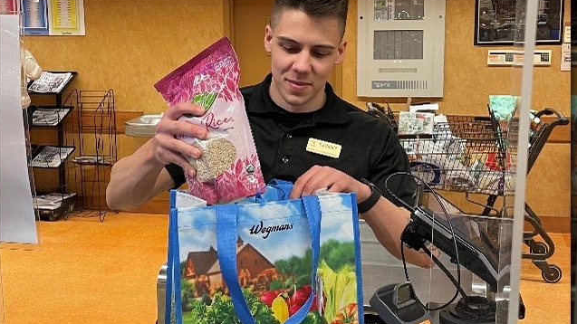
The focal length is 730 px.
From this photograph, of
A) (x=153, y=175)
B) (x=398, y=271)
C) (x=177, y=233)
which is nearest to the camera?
(x=177, y=233)

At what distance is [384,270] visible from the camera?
2201mm

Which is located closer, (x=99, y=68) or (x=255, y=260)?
(x=255, y=260)

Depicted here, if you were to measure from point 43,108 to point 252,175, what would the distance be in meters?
6.20

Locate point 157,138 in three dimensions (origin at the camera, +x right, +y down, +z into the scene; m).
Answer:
(-0.28, -0.05, 1.53)

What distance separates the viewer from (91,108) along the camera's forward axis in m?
7.33

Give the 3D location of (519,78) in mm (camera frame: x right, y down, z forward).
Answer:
(290, -105, 918)

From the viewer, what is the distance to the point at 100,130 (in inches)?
287

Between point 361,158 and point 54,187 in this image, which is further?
point 54,187

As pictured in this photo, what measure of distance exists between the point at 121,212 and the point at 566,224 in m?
6.44

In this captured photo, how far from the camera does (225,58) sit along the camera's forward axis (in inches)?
58.4

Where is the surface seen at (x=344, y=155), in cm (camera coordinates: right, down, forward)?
(16, -2, 204)

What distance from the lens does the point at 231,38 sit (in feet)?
23.0

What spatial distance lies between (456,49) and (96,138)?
361 centimetres

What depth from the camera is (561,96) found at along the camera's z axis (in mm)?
1539

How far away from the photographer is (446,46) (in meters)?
6.44

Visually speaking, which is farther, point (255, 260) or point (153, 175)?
point (153, 175)

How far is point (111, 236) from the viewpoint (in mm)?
6336

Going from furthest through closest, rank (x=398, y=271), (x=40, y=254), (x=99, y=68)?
(x=99, y=68), (x=40, y=254), (x=398, y=271)

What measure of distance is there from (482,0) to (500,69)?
62 centimetres

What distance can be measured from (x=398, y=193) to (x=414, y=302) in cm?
65

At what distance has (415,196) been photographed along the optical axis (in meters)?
1.82

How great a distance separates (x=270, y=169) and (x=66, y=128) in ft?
19.0
